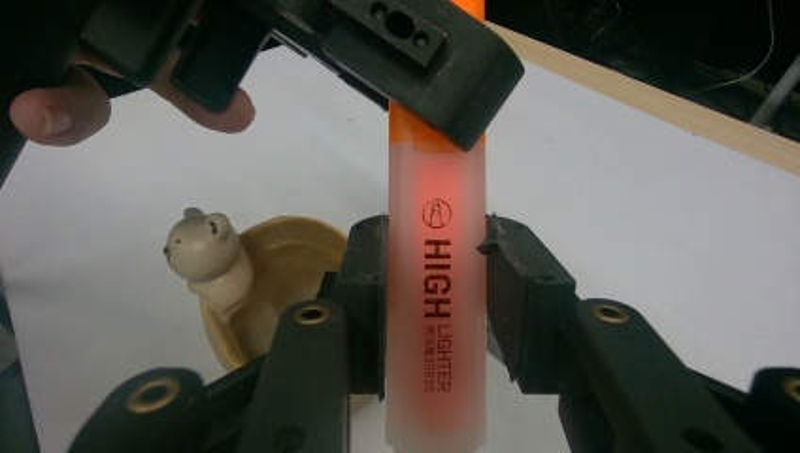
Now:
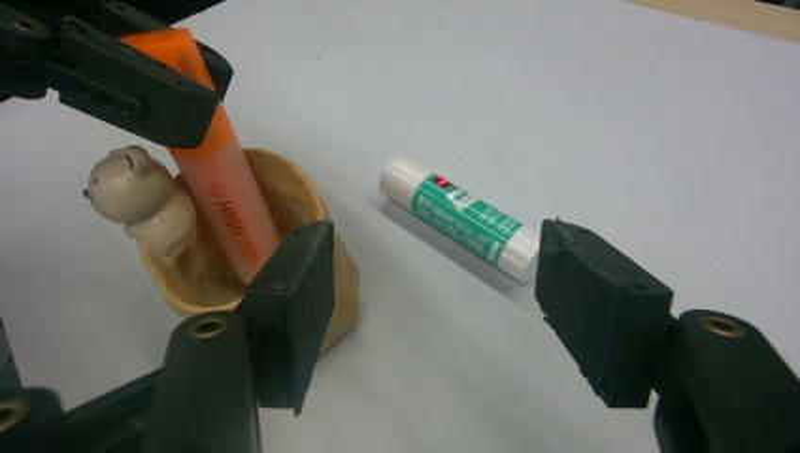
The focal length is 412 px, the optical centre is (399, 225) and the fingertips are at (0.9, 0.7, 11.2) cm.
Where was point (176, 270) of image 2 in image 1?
[229, 328]
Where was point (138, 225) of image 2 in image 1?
[204, 283]
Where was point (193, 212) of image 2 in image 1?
[252, 276]
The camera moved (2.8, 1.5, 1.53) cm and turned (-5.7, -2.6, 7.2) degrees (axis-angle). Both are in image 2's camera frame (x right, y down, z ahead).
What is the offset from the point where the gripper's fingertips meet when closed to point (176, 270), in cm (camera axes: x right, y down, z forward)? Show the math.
Same point in image 1: (229, 328)
Lens distortion: small
Without the rotation = (229, 328) rotated by (5.7, 2.6, -7.2) degrees = (265, 303)
Disparity in x = 265 - 176 = 89 px
Pixels from centre = 265 - 399 = -134 px
Depth = (focal length * move right - pixels from centre * move ahead) / disparity = (412 * 2.8 - (-134) * 1.53) / 89 = (1153.6 - (-205.02)) / 89 = 1358.62 / 89 = 15.3 cm
Right of the camera = (x - centre x) * depth / focal length = (176 - 399) * 15.3 / 412 = -8.3 cm
Down from the camera = (y - centre y) * depth / focal length = (270 - 225) * 15.3 / 412 = 1.7 cm
Offset = (right, down, depth) - fingertips = (-8.3, 1.7, 15.3) - (0.9, 0.7, 11.2) = (-9.2, 1.0, 4.1) cm
Between the fingers? no
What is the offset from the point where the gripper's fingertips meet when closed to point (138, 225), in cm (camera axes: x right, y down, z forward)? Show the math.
Same point in image 1: (204, 283)
Lens distortion: small
Without the rotation = (204, 283) rotated by (5.7, 2.6, -7.2) degrees = (234, 263)
Disparity in x = 234 - 138 = 96 px
Pixels from centre = 234 - 399 = -165 px
Depth = (focal length * move right - pixels from centre * move ahead) / disparity = (412 * 2.8 - (-165) * 1.53) / 96 = (1153.6 - (-252.45)) / 96 = 1406.05 / 96 = 14.6 cm
Right of the camera = (x - centre x) * depth / focal length = (138 - 399) * 14.6 / 412 = -9.2 cm
Down from the camera = (y - centre y) * depth / focal length = (225 - 225) * 14.6 / 412 = 0.0 cm
Offset = (right, down, depth) - fingertips = (-9.2, 0.0, 14.6) - (0.9, 0.7, 11.2) = (-10.1, -0.7, 3.4) cm
Between the fingers? no
